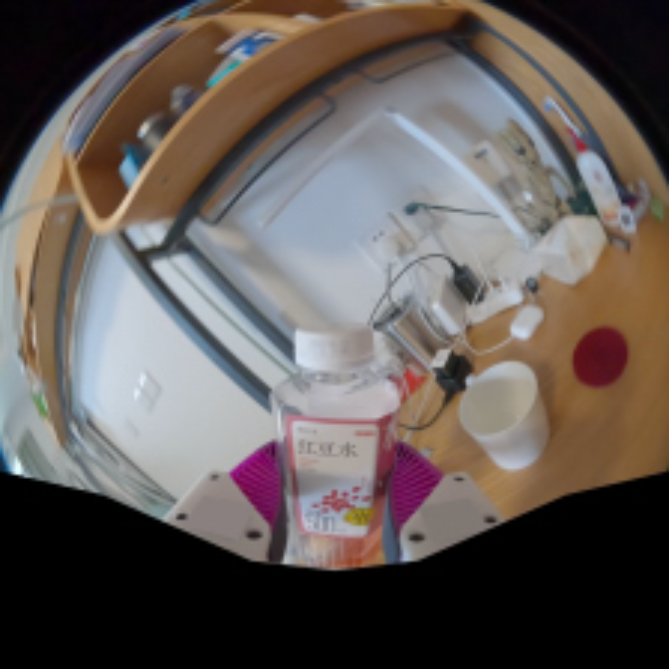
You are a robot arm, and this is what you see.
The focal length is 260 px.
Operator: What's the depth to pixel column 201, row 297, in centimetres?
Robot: 53.9
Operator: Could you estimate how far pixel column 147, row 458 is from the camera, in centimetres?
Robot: 87.9
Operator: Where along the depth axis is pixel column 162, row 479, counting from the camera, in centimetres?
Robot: 93.1
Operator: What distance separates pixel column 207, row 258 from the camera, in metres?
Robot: 0.487
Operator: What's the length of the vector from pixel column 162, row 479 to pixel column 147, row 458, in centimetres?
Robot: 15.3
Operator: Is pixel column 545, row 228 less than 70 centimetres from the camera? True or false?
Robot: True.
